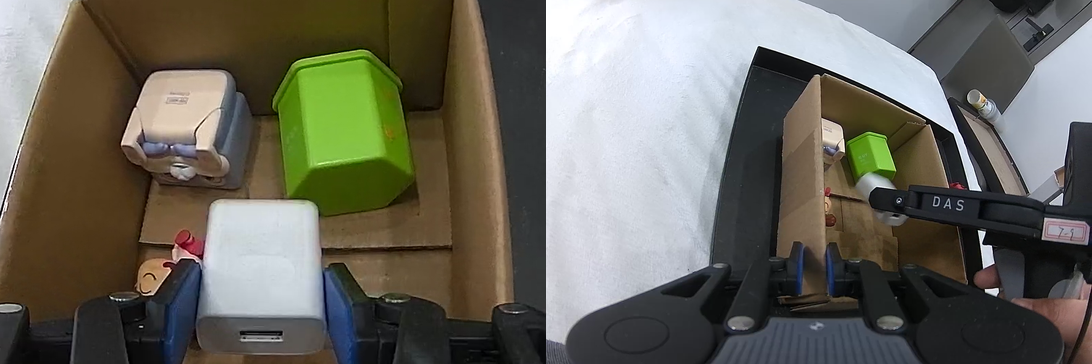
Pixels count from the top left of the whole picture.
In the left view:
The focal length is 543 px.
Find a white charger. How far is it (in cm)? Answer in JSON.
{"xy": [262, 282], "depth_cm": 12.7}
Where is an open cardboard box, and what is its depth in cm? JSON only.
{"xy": [269, 14], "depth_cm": 20.1}
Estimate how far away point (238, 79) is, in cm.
23.4
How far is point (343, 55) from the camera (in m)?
0.21
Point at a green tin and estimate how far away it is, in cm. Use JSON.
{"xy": [342, 138], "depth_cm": 19.5}
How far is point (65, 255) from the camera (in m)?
0.18
